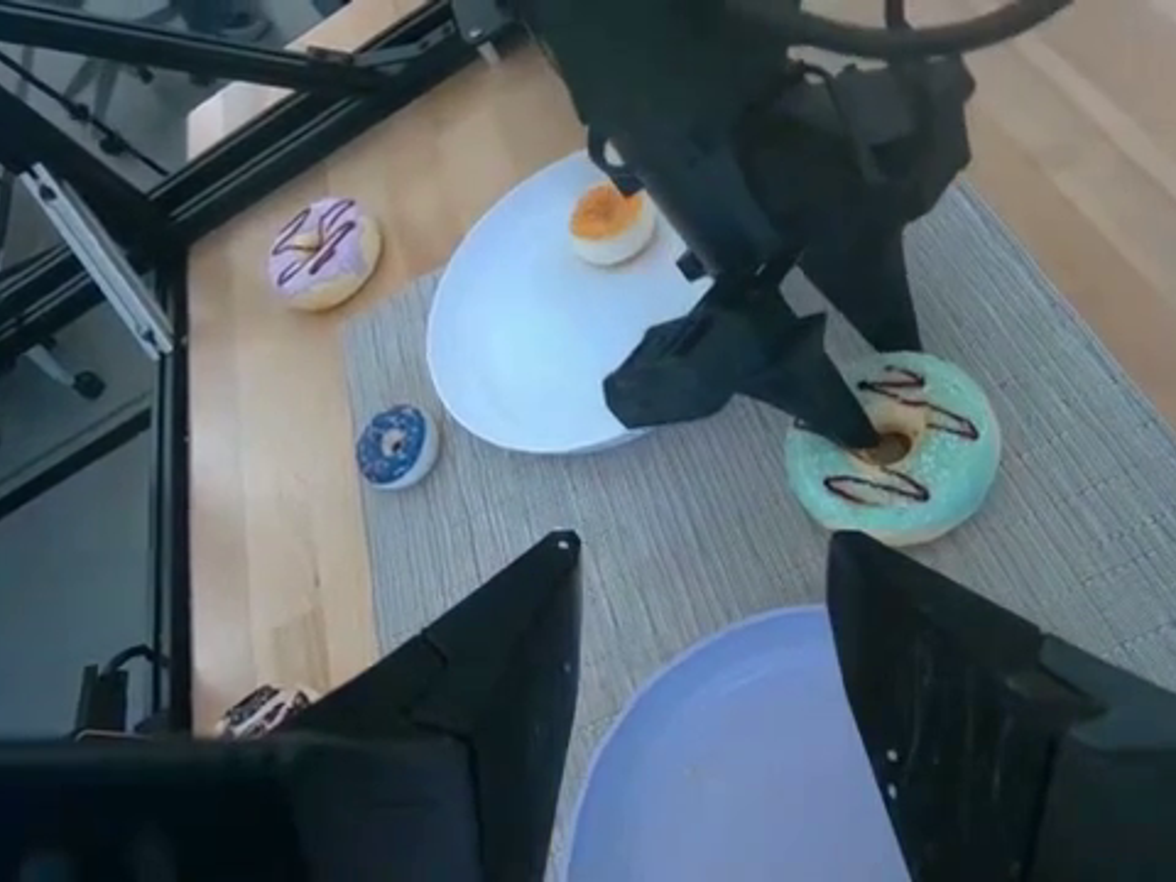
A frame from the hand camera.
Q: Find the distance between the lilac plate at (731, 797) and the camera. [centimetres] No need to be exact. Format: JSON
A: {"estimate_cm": 31}
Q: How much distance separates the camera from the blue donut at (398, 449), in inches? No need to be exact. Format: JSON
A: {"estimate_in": 17}
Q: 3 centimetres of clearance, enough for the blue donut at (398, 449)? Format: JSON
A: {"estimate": false}
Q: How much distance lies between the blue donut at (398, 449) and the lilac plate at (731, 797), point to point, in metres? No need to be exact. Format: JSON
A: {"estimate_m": 0.25}
